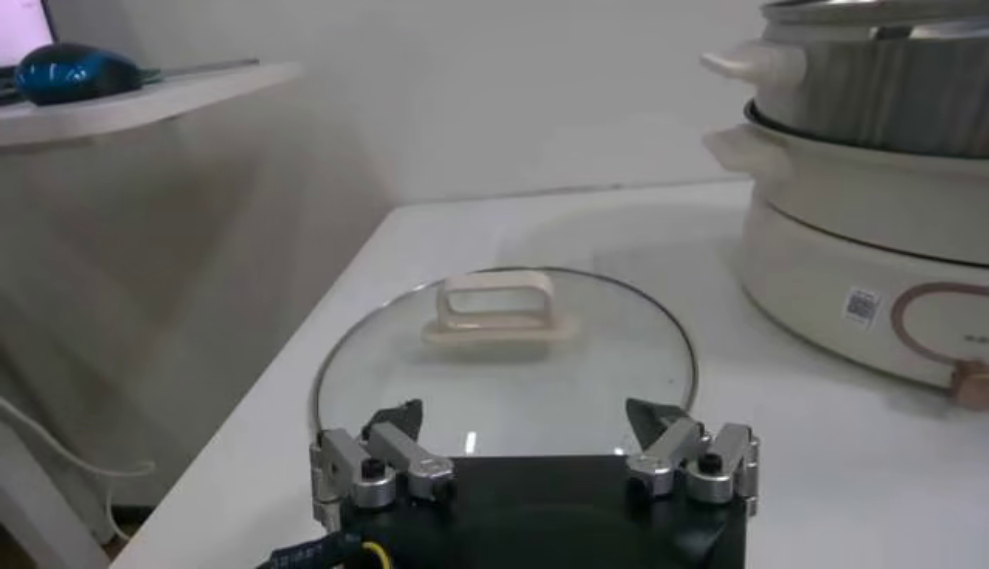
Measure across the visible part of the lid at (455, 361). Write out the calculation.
Physical size ≈ 28.8 cm
Endpoints: (325, 361), (694, 361)
Apparent size = 694 − 325 = 369 px
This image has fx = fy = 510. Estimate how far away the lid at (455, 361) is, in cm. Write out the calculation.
Distance = focal length × physical size ÷ apparent size = 510 × 28.8 ÷ 369 = 39.8 cm
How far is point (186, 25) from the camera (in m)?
0.662
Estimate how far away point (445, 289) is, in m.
0.370
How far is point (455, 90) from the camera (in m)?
0.669
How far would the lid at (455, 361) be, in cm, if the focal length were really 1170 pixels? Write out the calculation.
Distance = focal length × physical size ÷ apparent size = 1170 × 28.8 ÷ 369 = 91.3 cm
